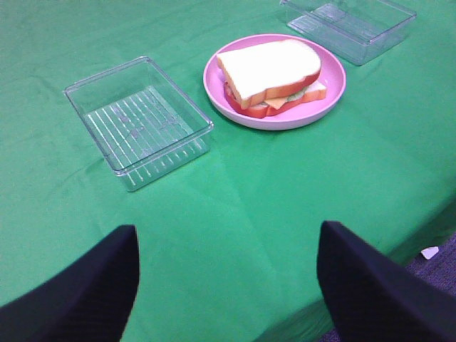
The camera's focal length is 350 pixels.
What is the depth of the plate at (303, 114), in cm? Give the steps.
Physical size ≈ 20.6 cm
Edges: (204, 82), (345, 82)
Size in pixels = 345 - 204 = 141 px
Depth = focal length * physical size / size in pixels = 350 * 20.6 / 141 = 51.1 cm
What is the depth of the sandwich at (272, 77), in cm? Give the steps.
Physical size ≈ 14.0 cm
Edges: (223, 89), (321, 67)
Size in pixels = sqrt((321 - 223)^2 + (89 - 67)^2) = 100 px
Depth = focal length * physical size / size in pixels = 350 * 14.0 / 100 = 49.0 cm
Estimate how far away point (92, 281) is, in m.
0.083
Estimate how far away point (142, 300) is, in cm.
34.9
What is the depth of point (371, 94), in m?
0.535
